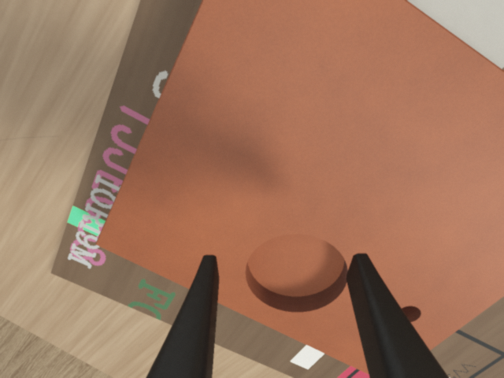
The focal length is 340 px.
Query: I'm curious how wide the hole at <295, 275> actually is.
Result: Around 5 cm
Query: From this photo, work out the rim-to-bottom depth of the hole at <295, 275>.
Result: Around 1 cm
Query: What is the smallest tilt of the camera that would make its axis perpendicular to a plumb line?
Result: Around 62 degrees
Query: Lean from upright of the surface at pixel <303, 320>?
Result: Around 90 degrees
